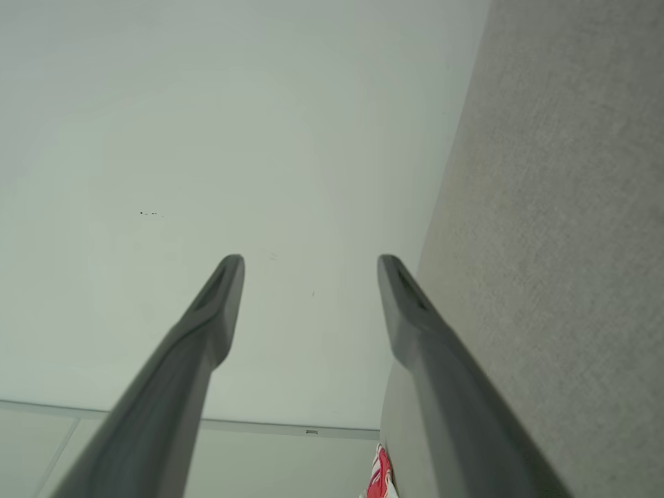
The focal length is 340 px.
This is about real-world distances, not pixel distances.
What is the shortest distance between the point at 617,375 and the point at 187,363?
198mm

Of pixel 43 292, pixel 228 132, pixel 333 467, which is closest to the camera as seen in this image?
pixel 228 132

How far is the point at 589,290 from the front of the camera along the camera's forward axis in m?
0.186

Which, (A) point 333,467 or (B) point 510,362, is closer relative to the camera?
(B) point 510,362

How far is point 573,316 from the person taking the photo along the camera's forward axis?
197mm

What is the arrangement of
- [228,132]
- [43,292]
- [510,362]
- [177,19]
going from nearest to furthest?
1. [510,362]
2. [177,19]
3. [228,132]
4. [43,292]

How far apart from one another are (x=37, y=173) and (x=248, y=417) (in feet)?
2.973

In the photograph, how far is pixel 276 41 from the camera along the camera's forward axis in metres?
0.493

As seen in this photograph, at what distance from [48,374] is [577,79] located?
1.377 meters

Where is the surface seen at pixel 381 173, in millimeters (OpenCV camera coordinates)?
(87, -135, 611)

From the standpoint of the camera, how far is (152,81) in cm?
52.3

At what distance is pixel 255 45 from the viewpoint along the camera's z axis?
0.495 meters

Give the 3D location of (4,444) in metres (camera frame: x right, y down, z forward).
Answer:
(-0.896, 0.539, 0.831)

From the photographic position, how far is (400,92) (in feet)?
1.748

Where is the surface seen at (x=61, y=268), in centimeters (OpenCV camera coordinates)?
(-63.4, 4.5, 74.1)

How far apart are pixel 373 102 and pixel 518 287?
39.8 cm

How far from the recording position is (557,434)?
205 millimetres

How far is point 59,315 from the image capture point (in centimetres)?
82.9

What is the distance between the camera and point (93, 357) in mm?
930

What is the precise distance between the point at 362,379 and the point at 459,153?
2.506 ft

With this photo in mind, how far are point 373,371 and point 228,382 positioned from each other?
42.3 centimetres

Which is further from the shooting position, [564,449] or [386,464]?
[386,464]

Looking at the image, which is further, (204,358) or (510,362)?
(510,362)
